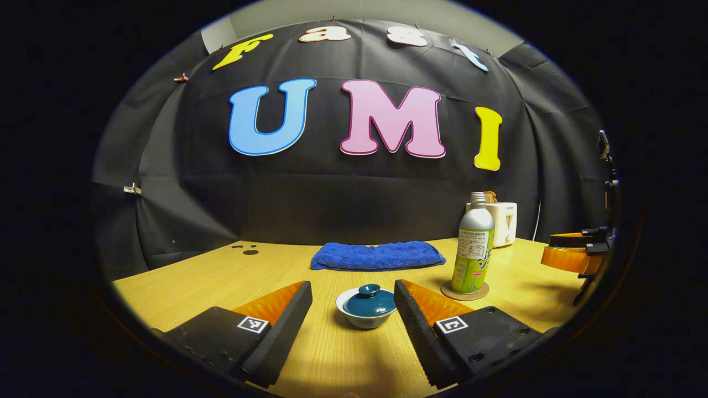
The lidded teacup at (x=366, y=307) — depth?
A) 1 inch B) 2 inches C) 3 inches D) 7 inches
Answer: D)
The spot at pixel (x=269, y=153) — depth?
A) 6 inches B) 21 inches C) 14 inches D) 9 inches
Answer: B)
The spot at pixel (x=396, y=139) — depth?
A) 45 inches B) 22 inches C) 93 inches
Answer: B)
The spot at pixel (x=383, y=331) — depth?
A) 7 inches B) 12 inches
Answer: A)
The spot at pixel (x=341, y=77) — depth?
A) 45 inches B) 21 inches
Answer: B)
